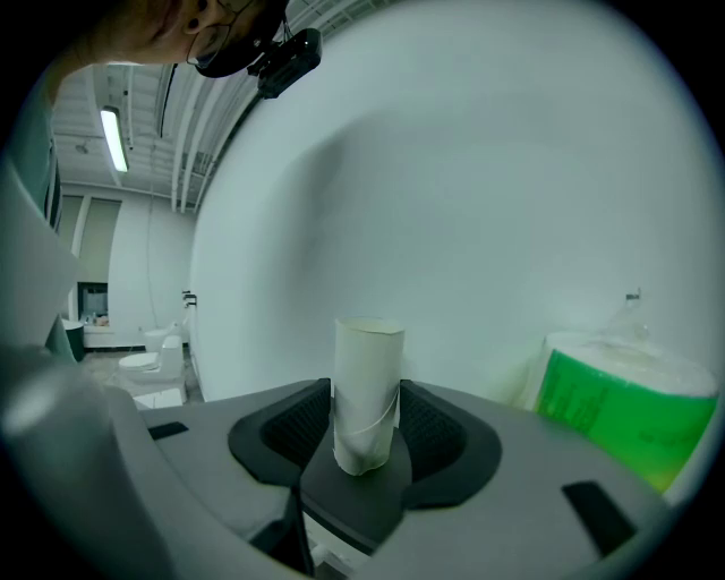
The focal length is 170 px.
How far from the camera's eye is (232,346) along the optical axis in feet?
0.918

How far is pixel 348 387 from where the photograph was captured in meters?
0.095

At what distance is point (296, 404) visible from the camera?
7.0 cm

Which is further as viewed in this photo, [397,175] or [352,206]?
[352,206]

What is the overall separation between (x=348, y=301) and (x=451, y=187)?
0.132 metres

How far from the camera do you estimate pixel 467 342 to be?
0.346 ft

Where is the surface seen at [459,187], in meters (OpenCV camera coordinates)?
(0.073, -0.079, 0.108)

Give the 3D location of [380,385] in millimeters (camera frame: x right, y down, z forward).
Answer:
(10, 57, 94)

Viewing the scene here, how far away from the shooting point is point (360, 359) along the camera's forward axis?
0.303 ft

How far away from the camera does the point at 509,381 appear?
87 millimetres

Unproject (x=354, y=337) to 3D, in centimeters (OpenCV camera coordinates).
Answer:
(-0.5, 2.5, 9.1)

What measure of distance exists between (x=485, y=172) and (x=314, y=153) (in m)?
0.220

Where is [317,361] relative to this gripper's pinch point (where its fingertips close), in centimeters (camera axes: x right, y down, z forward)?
(-4.5, 2.9, 7.7)

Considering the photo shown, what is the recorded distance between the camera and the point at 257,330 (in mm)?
245

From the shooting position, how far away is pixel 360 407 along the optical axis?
0.093m

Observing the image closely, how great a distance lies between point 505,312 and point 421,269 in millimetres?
66

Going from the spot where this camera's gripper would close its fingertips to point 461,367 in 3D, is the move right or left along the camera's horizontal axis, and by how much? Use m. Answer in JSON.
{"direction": "right", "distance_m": 0.077}

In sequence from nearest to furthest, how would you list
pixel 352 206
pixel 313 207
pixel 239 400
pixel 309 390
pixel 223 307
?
pixel 239 400 → pixel 309 390 → pixel 352 206 → pixel 313 207 → pixel 223 307

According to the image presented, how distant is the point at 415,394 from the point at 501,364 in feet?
0.218

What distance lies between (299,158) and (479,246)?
0.900 ft

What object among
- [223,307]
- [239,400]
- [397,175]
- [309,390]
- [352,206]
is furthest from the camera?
[223,307]

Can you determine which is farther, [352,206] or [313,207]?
[313,207]

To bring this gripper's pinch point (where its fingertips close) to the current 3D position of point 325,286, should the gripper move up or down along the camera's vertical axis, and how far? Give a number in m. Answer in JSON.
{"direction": "up", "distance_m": 0.058}

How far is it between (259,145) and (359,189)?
0.377 meters

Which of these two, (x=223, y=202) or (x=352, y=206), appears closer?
(x=352, y=206)

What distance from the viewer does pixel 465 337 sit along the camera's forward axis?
0.349 feet

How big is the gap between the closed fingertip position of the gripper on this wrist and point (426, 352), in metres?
0.057
